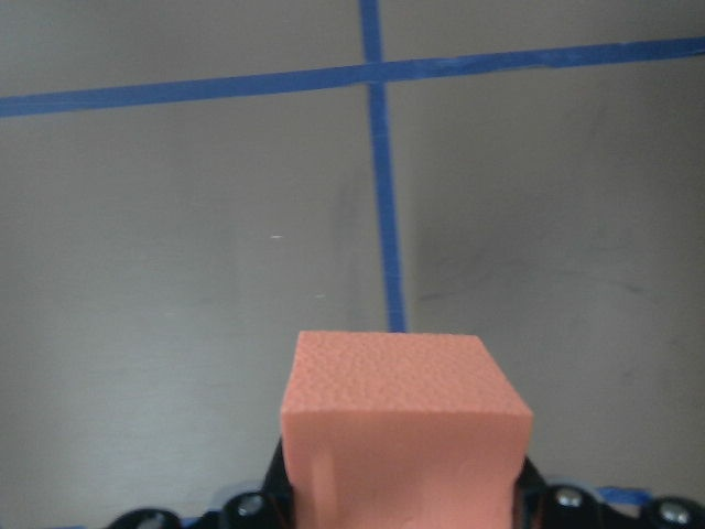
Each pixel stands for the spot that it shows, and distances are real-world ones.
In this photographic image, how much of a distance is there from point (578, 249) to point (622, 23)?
0.381ft

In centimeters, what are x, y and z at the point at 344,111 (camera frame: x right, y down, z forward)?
(-0.5, -7.9, 26.2)

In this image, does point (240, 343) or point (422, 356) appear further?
point (240, 343)

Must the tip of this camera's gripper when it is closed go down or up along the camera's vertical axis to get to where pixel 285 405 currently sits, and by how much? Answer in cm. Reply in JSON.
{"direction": "up", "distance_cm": 2.6}

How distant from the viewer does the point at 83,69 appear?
25.9cm

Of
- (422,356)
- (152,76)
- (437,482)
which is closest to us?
(437,482)

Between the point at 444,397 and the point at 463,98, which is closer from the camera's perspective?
the point at 444,397

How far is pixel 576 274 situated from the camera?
0.27 metres

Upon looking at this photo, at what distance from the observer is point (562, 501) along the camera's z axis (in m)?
0.11

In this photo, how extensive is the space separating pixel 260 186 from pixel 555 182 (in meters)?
0.15

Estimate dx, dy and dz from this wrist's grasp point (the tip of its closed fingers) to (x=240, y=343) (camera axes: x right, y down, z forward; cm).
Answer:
(-7.4, -1.6, 11.7)

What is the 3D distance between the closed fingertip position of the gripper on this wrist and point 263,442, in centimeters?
14.5

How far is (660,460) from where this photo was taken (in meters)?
0.29

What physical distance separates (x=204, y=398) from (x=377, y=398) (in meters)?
0.19

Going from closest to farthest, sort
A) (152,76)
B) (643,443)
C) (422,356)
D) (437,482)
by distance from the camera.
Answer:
(437,482) < (422,356) < (152,76) < (643,443)

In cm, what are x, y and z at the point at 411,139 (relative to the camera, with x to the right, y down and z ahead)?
(3.0, -6.6, 26.4)

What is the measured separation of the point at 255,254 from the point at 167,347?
0.07 metres

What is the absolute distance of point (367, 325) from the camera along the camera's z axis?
0.909ft

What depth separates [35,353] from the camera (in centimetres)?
27.8

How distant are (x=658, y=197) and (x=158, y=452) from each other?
0.30m

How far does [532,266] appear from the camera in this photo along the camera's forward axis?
0.27 m

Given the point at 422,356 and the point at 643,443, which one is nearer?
the point at 422,356

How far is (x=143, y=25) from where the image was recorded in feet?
0.84

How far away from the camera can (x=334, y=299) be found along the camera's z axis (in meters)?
0.28

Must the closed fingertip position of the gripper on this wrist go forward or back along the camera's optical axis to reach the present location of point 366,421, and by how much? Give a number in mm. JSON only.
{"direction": "back", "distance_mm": 45}

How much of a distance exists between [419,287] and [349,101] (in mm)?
103

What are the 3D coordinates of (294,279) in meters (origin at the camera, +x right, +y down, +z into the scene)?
(-0.032, 0.007, 0.274)
